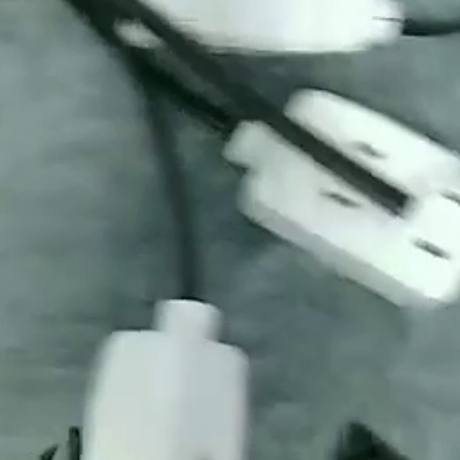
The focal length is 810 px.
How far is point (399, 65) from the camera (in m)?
0.189
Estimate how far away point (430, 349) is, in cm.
18.5
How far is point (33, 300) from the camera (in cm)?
18.1
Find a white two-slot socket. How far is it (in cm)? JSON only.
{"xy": [419, 255], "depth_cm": 16.5}
